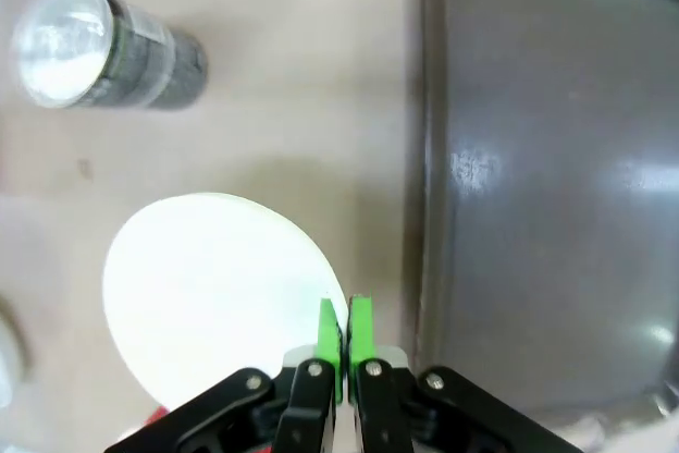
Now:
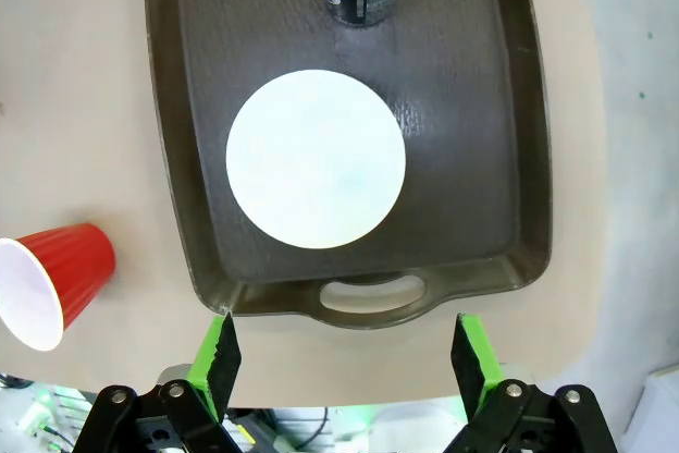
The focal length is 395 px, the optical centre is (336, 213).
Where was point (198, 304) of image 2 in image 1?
hidden
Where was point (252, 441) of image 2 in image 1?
out of view
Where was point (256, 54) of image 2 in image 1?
[535, 208]
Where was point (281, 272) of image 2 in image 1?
hidden
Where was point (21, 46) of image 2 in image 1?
hidden
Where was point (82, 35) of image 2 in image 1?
[268, 102]
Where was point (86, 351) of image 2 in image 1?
out of view
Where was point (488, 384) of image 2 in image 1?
on the gripper
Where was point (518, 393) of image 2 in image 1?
on the gripper
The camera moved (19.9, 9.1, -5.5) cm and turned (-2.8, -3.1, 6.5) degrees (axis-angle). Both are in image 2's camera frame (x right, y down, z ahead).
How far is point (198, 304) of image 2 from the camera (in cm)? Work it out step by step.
Same point in image 1: hidden, so can't triangulate
Estimated depth ≈ 34.3 cm
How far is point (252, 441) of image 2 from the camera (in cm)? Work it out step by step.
Same point in image 1: out of view, so can't triangulate
Estimated depth ≈ 51.7 cm
